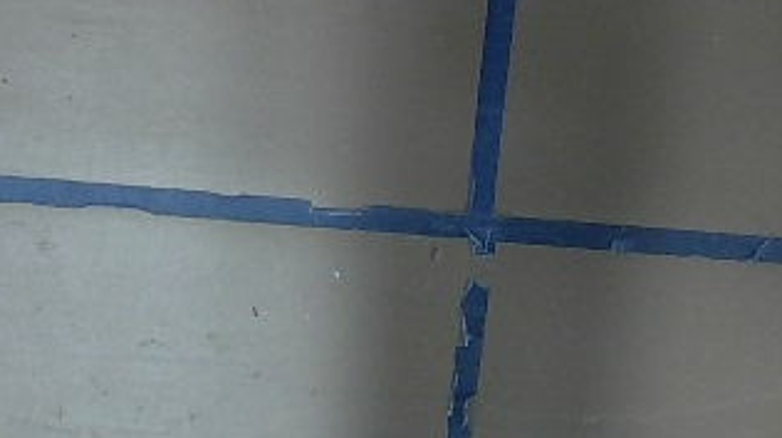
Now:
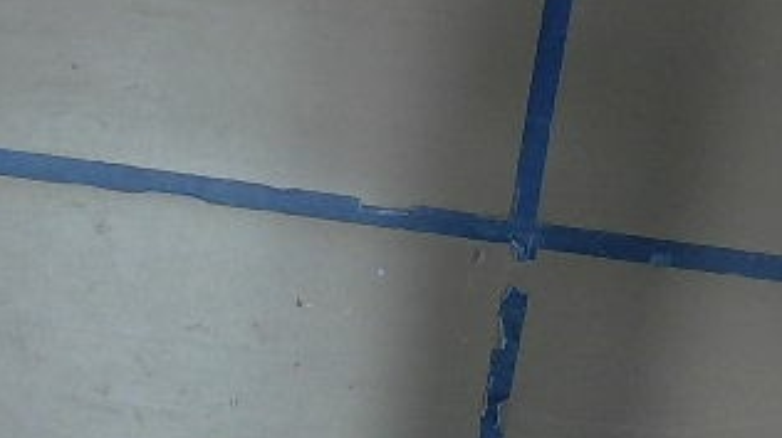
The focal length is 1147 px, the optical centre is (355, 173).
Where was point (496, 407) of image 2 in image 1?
[462, 405]
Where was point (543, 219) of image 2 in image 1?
[500, 211]
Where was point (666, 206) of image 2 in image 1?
[625, 191]
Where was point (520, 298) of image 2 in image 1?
[481, 293]
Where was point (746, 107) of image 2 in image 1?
[701, 86]
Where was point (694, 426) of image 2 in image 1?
[664, 413]
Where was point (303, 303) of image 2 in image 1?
[258, 311]
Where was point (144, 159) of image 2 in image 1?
[84, 173]
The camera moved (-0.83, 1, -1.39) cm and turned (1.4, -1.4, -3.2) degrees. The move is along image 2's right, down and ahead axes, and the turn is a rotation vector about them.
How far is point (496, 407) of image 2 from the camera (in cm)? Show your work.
In image 1: (462, 405)
Lens distortion: small
With the camera's turn undone = (462, 405) rotated by (-1.4, 1.4, 3.2) degrees = (477, 441)
Disparity in y = 441 - 407 = 34 px
Pixels from centre = 441 - 173 = 268 px
Depth = (focal length × move down - pixels from centre × move ahead) / disparity = (1147 × 1 - 268 × (-1.39)) / 34 = (1147 - (-372.52)) / 34 = 1519.52 / 34 = 44.7 cm
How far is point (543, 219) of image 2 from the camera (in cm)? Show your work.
In image 1: (500, 211)
Lens distortion: small
With the camera's turn undone = (500, 211) rotated by (-1.4, 1.4, 3.2) degrees = (526, 248)
Disparity in y = 248 - 219 = 29 px
Pixels from centre = 248 - 173 = 75 px
Depth = (focal length × move down - pixels from centre × move ahead) / disparity = (1147 × 1 - 75 × (-1.39)) / 29 = (1147 - (-104.25)) / 29 = 1251.25 / 29 = 43.1 cm
